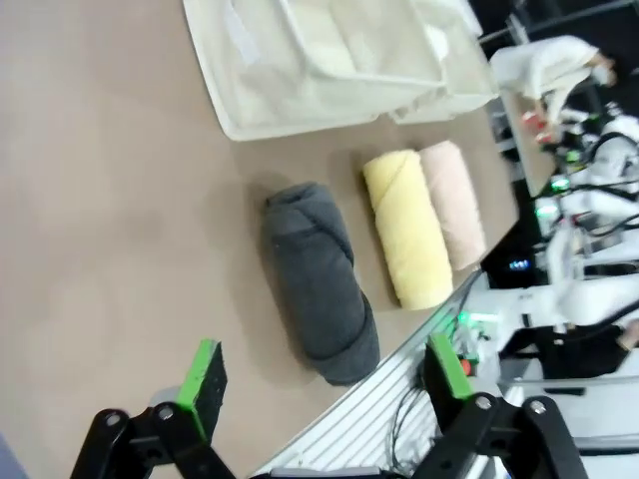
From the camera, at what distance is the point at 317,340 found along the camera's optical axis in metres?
0.340

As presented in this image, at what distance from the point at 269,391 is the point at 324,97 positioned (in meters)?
0.292

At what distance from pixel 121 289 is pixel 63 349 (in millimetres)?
70

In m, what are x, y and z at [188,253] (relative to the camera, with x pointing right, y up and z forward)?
(-0.116, -0.008, 0.309)

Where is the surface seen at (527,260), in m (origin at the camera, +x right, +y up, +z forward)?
(1.517, -0.114, 2.338)

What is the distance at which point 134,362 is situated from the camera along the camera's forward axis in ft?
0.855

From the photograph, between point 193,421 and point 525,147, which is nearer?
point 193,421

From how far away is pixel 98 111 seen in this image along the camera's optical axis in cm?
26.3

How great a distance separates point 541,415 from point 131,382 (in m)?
0.285

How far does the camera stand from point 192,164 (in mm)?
324

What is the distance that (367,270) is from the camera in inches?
18.50

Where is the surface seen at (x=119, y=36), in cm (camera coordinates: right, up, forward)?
(-19.8, 20.7, 27.9)

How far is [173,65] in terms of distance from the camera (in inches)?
12.56

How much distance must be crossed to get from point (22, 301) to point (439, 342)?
0.915ft

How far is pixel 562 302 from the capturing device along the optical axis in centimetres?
76.1

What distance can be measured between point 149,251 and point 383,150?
0.382 meters

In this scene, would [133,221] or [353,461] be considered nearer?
[133,221]

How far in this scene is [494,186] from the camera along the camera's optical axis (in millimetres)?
867

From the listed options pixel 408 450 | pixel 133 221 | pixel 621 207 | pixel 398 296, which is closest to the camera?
pixel 133 221

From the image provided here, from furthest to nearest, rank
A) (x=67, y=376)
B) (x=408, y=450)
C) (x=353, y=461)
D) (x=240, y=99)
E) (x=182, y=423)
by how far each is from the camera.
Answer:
(x=408, y=450)
(x=353, y=461)
(x=240, y=99)
(x=67, y=376)
(x=182, y=423)

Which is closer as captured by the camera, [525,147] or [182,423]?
[182,423]

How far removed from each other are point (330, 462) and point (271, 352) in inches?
13.68

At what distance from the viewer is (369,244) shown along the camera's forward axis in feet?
1.574
